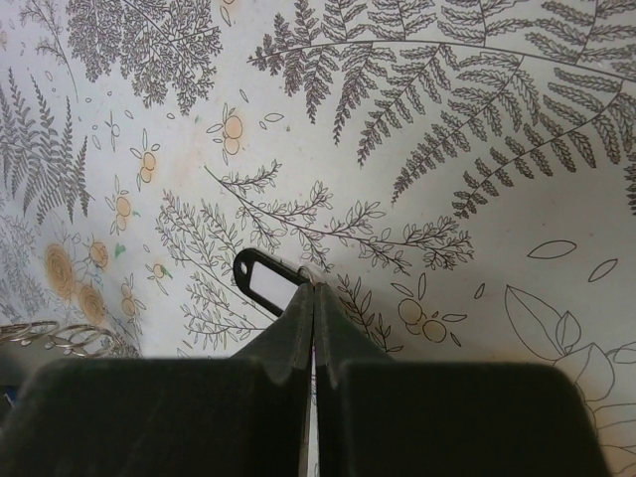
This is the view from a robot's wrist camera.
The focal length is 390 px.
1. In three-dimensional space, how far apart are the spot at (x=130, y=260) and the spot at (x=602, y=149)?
Approximately 22.3 centimetres.
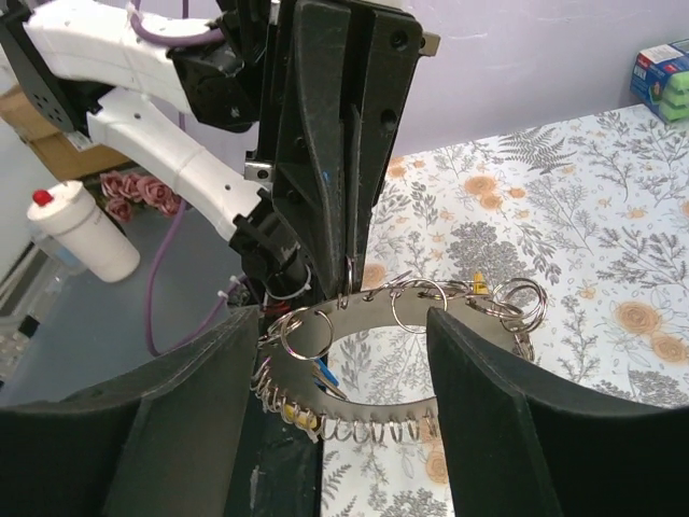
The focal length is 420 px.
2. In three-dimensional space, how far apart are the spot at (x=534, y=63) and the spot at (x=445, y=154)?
Approximately 19.9 centimetres.
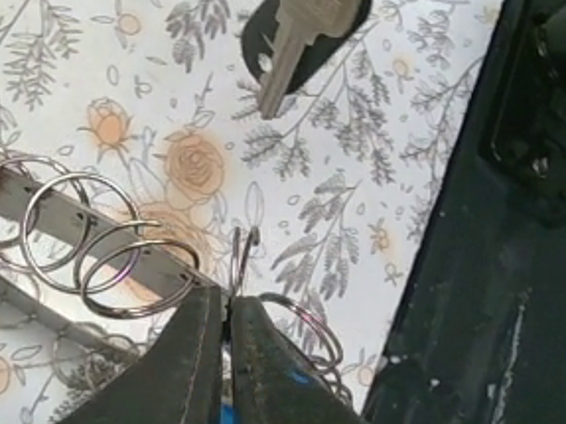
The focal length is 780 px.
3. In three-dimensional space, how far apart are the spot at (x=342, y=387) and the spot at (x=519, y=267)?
Approximately 13.7 centimetres.
